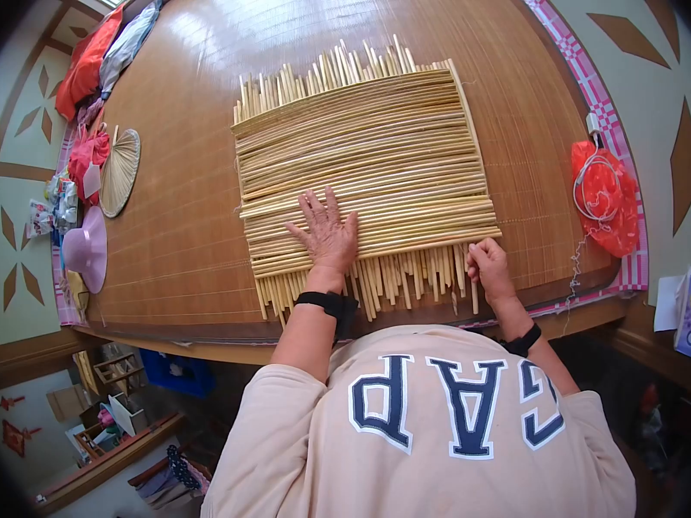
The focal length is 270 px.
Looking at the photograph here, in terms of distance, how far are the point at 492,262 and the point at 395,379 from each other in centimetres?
26.1

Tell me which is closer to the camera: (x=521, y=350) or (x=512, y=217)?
(x=521, y=350)

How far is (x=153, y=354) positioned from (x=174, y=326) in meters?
1.358

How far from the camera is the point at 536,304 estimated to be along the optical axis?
1.444ft

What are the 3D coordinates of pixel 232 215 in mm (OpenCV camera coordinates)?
(-258, -99, 559)

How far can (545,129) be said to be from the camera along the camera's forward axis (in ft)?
1.329

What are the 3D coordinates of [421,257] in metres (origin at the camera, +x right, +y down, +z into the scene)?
(0.136, -0.002, 0.466)

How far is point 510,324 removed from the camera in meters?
0.338

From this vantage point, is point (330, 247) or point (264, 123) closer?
point (330, 247)

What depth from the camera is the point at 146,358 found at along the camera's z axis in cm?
143.5

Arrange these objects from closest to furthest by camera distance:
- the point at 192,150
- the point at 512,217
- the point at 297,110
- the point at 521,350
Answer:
the point at 521,350, the point at 512,217, the point at 297,110, the point at 192,150

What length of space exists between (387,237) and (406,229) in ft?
0.121

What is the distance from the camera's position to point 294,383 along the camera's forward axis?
11.28 inches

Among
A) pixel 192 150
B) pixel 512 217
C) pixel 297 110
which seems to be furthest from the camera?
pixel 192 150

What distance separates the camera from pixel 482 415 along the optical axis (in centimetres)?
18.0

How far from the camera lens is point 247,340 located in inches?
21.95

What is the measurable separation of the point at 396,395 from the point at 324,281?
0.245 m

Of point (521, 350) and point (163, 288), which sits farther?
point (163, 288)

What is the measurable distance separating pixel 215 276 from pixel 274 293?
0.569 feet

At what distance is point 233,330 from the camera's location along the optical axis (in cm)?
56.9

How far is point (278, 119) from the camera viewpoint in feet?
1.642

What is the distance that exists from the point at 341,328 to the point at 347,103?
1.423 feet

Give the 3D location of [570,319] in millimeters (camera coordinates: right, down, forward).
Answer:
(493, 136, 414)
